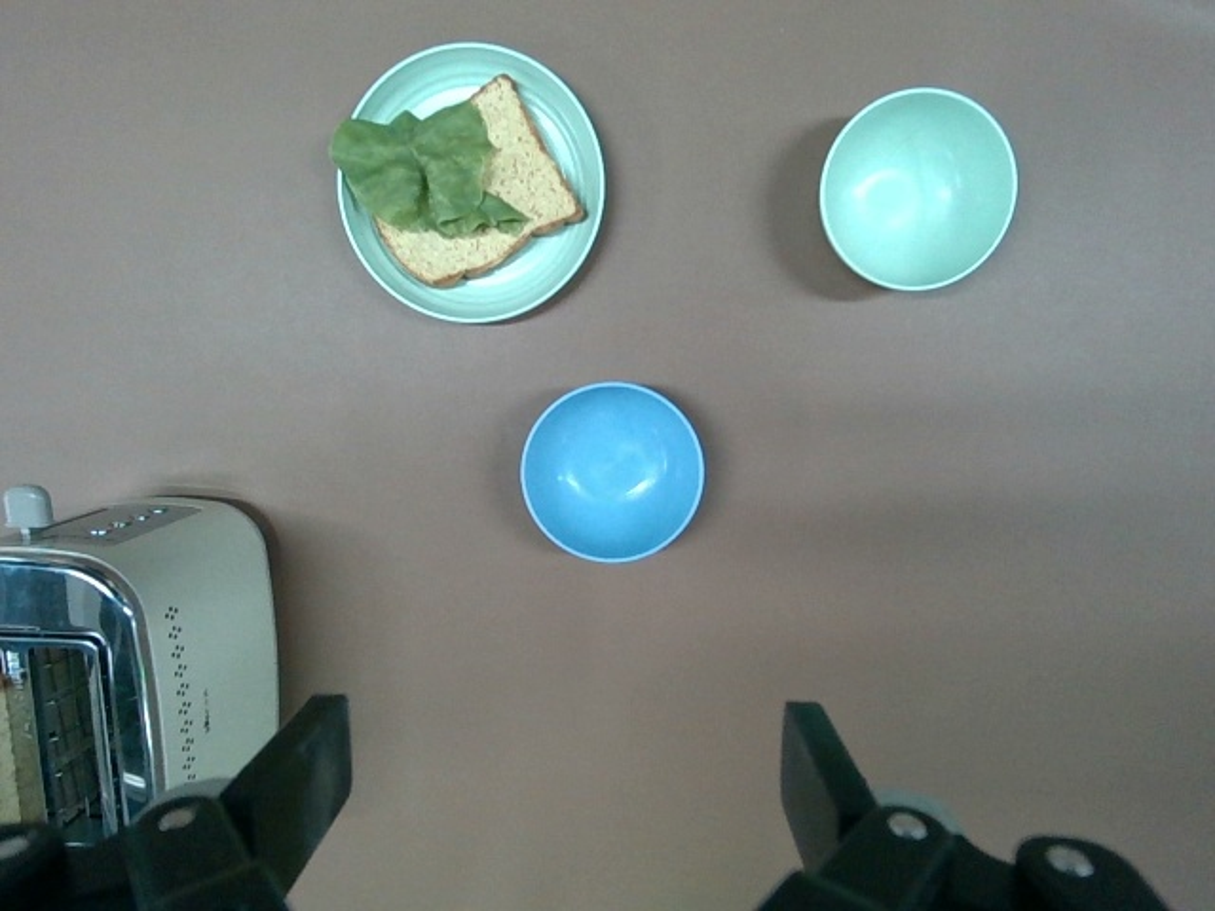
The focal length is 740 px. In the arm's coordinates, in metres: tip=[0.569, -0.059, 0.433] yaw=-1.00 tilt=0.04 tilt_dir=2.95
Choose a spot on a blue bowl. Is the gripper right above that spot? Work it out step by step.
Blue bowl: at (612, 473)
Going straight down, the gripper lands at: (616, 479)
Gap right in the image ≈ -0.004 m
Gap up in the image ≈ 0.005 m
Image right, in the arm's axes = (cos(yaw), sin(yaw)) = (cos(-1.00), sin(-1.00)) = (0.540, -0.841)
Image up, in the arm's axes = (-sin(yaw), cos(yaw)) = (0.841, 0.540)
Move = gap right * image right + gap up * image up = -0.004 * (0.540, -0.841) + 0.005 * (0.841, 0.540) = (0.002, 0.006) m
Target = tip + move = (0.569, -0.059) + (0.002, 0.006) = (0.571, -0.053) m
Distance to move = sqrt(0.002^2 + 0.006^2) = 0.006 m
Lined up (within 0.02 m)? 0.006 < 0.02, so yes
